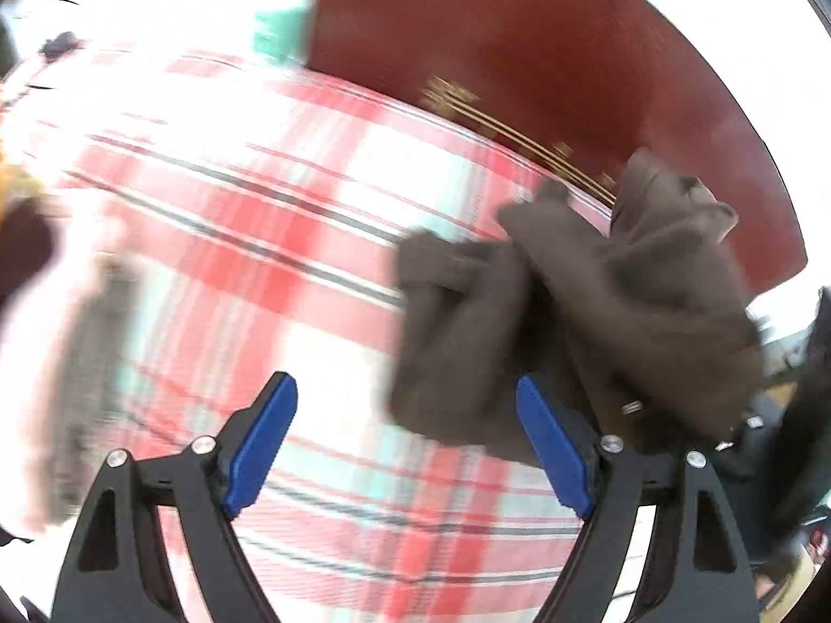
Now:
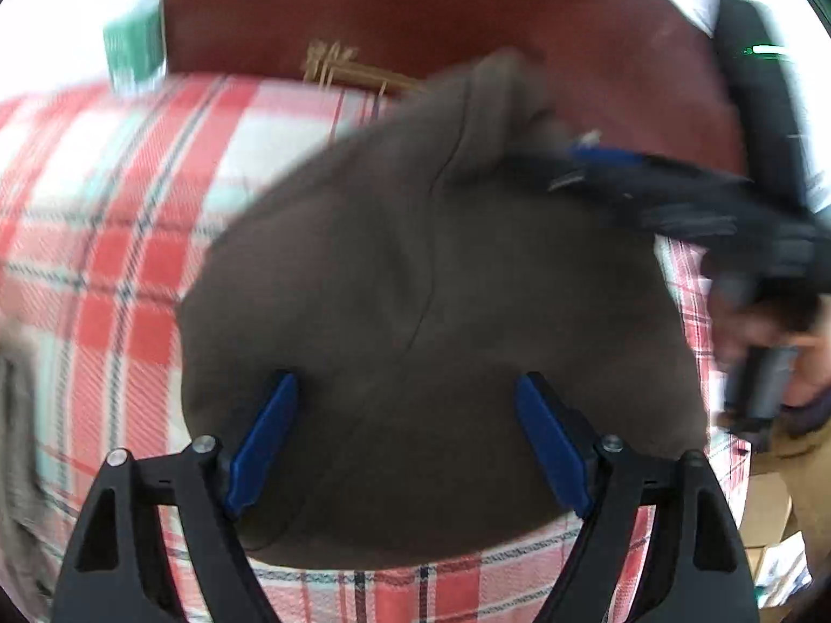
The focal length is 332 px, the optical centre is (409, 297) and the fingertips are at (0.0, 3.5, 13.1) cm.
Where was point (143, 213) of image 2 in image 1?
[278, 185]
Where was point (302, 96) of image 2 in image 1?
[424, 122]
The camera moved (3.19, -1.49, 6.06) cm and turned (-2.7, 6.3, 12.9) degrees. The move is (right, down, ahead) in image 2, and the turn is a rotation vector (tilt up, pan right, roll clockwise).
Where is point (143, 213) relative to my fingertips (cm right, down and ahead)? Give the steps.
Match in image 1: (278, 185)
Lens distortion: too large to triangulate
Depth by eye ≈ 17.4 cm
Right of the camera ≈ -18.9 cm
Down from the camera ≈ -6.0 cm
From the fingertips = (right, down, depth) - fingertips = (-18.9, -6.0, 17.4) - (0.0, 3.5, 13.1) = (-18.9, -9.5, 4.3) cm
Is that point where the fingertips would close? no
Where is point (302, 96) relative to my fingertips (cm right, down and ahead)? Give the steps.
Match in image 1: (424, 122)
Lens distortion: too large to triangulate
Depth by eye ≈ 25.2 cm
Right of the camera ≈ -9.7 cm
Down from the camera ≈ -18.4 cm
From the fingertips = (right, down, depth) - fingertips = (-9.7, -18.4, 25.2) - (0.0, 3.5, 13.1) = (-9.7, -21.9, 12.1) cm
Is that point where the fingertips would close? no
